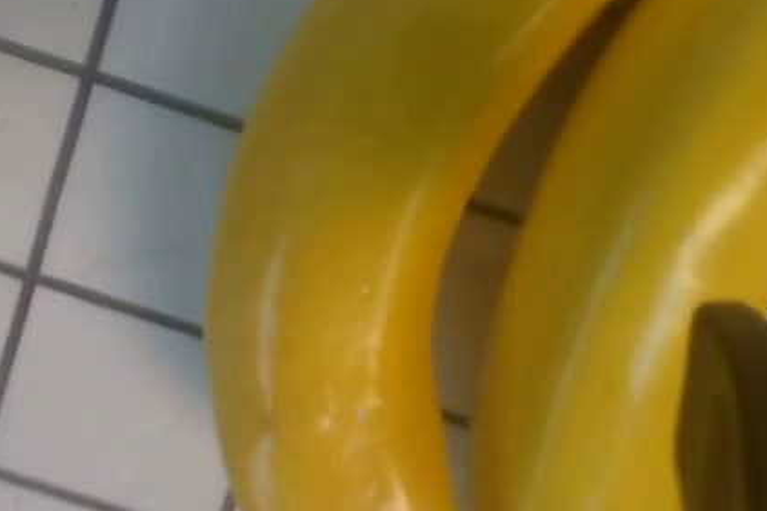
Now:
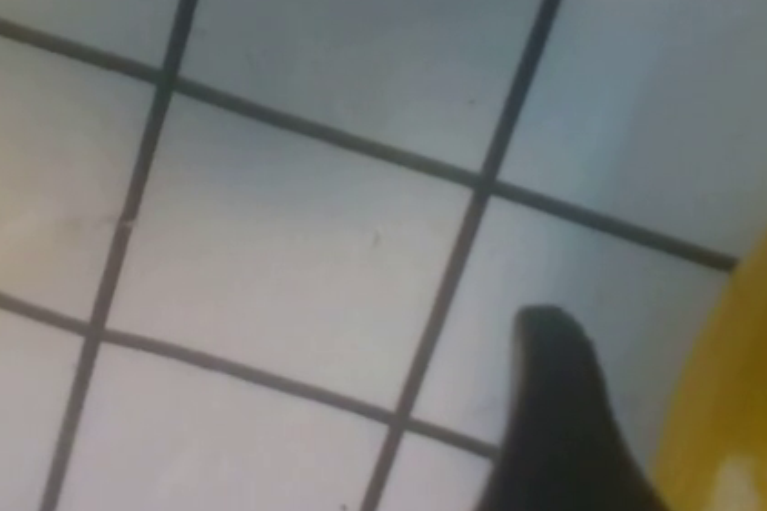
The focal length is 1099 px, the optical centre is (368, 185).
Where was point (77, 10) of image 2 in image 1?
out of view
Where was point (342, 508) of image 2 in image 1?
out of view
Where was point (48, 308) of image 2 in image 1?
out of view
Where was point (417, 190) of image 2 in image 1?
[34, 78]
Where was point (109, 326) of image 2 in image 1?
out of view
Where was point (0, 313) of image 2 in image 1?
out of view
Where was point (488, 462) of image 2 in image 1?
on the gripper
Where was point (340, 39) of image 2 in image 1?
out of view
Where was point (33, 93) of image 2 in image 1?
out of view
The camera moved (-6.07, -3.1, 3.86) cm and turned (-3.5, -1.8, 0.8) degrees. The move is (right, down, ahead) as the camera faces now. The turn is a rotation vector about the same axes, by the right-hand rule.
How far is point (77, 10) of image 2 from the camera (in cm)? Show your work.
Same point in image 1: out of view, so can't triangulate
Estimated depth ~ 15.6 cm
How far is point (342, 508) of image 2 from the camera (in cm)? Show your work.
Same point in image 1: out of view, so can't triangulate
Estimated depth ~ 17.4 cm
